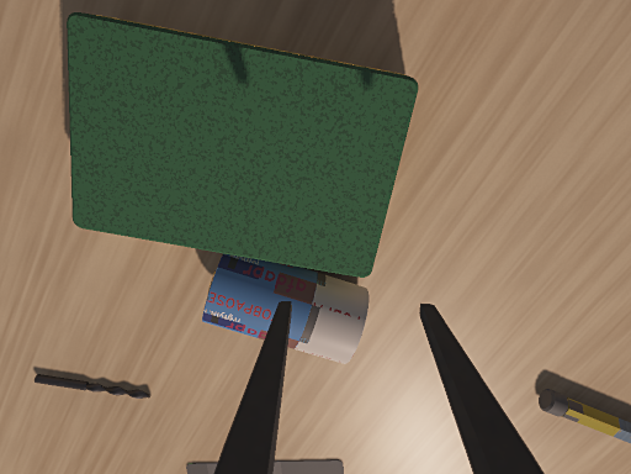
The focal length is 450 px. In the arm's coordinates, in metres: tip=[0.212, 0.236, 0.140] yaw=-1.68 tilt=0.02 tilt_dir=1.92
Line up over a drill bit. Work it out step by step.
Drill bit: pixel (88, 386)
Going straight down, the gripper lands at: (349, 243)
Error right in the picture ≈ -0.126 m
Error up in the picture ≈ -0.089 m
Picture right, in the arm's axes = (cos(yaw), sin(yaw)) = (cos(-1.68), sin(-1.68)) = (-0.109, -0.994)
Picture up, in the arm's axes = (-sin(yaw), cos(yaw)) = (0.994, -0.109)
Move = error right × picture right + error up × picture up = -0.126 × (-0.109, -0.994) + (-0.089) × (0.994, -0.109) = (-0.075, 0.135) m
Goal = tip + move = (0.212, 0.236) + (-0.075, 0.135) = (0.137, 0.371) m
Distance to move = √((-0.075)² + 0.135²) = 0.154 m
Lined up to begin with (within 0.02 m)? 0.154 ≥ 0.02, so no
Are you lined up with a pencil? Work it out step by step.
Pencil: pixel (584, 415)
Going straight down, the gripper lands at: (349, 243)
Error right in the picture ≈ 0.115 m
Error up in the picture ≈ -0.092 m
Picture right, in the arm's axes = (cos(yaw), sin(yaw)) = (cos(-1.68), sin(-1.68)) = (-0.109, -0.994)
Picture up, in the arm's axes = (-sin(yaw), cos(yaw)) = (0.994, -0.109)
Move = error right × picture right + error up × picture up = 0.115 × (-0.109, -0.994) + (-0.092) × (0.994, -0.109) = (-0.104, -0.104) m
Goal = tip + move = (0.212, 0.236) + (-0.104, -0.104) = (0.108, 0.132) m
Distance to move = √((-0.104)² + (-0.104)²) = 0.147 m
Lined up (within 0.02 m)? 0.147 ≥ 0.02, so no
